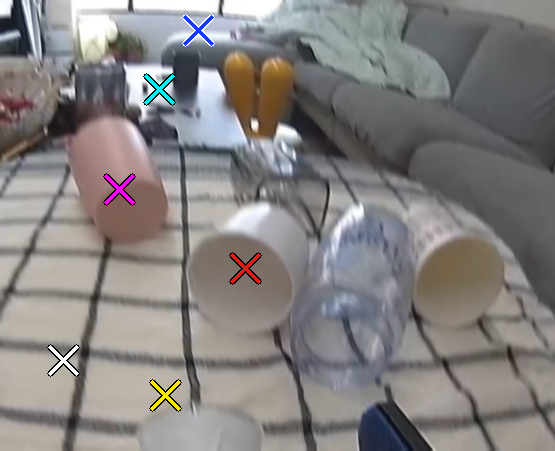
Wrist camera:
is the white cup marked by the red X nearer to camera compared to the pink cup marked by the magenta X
Yep.

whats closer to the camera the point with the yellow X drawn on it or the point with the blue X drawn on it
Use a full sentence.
Weighing the point with the yellow X drawn on it against the point with the blue X drawn on it for camera distance, the nearer is the point with the yellow X drawn on it.

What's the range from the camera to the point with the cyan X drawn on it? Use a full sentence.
The point with the cyan X drawn on it lies at roughly 130.5 centimeters from the camera.

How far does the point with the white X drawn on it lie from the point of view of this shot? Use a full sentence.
The distance between the lens and the point with the white X drawn on it is 22.8 centimeters.

